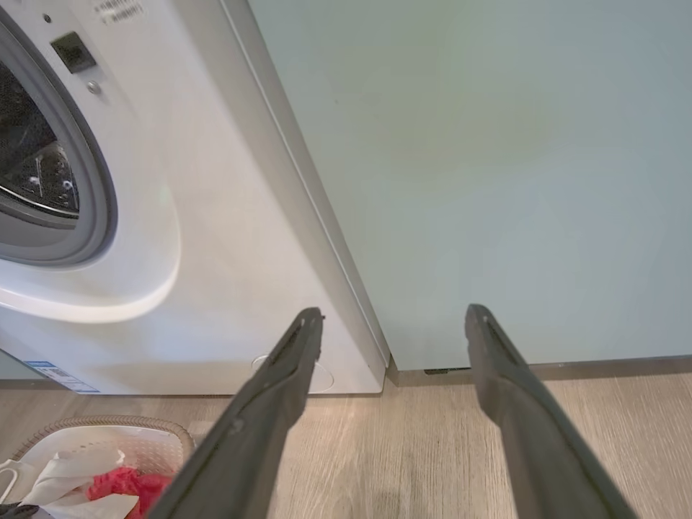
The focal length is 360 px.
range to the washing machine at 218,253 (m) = 0.335
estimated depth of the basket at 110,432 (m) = 0.471
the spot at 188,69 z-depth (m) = 0.219
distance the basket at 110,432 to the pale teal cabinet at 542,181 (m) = 0.569
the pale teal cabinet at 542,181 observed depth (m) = 0.233
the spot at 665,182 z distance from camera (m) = 0.215
